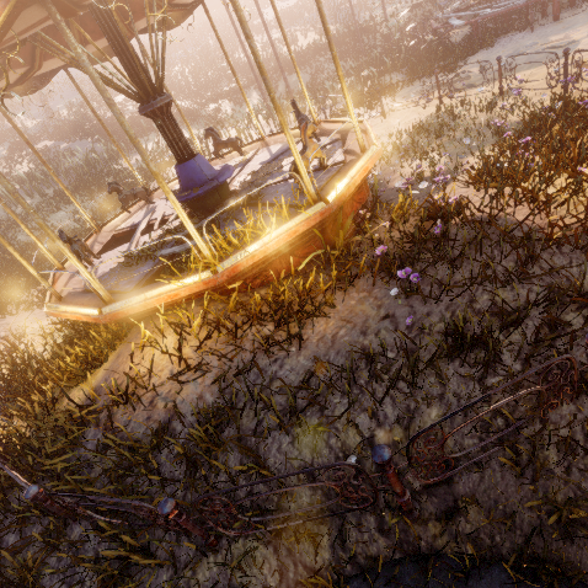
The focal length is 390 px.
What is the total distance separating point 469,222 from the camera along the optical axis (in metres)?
5.91

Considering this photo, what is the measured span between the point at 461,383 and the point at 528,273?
1709 millimetres

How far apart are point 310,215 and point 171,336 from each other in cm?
278

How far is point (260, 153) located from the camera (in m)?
11.4

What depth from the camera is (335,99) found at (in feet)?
64.3

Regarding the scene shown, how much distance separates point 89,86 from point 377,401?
46473 millimetres

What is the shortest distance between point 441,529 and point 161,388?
3.68 metres

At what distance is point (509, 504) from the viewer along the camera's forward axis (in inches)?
126

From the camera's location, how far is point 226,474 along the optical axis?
391 cm

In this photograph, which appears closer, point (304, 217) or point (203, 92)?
point (304, 217)

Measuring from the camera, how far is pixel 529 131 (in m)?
7.93

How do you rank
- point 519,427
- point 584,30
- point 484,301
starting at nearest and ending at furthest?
point 519,427 → point 484,301 → point 584,30

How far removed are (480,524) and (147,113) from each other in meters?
8.74

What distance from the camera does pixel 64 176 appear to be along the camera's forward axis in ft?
72.2

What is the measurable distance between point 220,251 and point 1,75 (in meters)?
5.28

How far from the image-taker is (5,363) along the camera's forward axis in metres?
8.42

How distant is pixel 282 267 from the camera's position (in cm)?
681

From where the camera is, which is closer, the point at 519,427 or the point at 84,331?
the point at 519,427

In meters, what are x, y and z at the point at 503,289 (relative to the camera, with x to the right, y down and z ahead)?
(2.52, -0.04, 4.54)

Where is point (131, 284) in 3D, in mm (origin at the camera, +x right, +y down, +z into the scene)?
(-2866, -127, 7307)

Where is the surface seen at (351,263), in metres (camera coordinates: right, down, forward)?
(0.93, -0.46, 6.26)

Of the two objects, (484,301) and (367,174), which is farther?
(367,174)

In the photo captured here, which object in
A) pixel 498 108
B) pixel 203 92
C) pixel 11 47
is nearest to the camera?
pixel 11 47
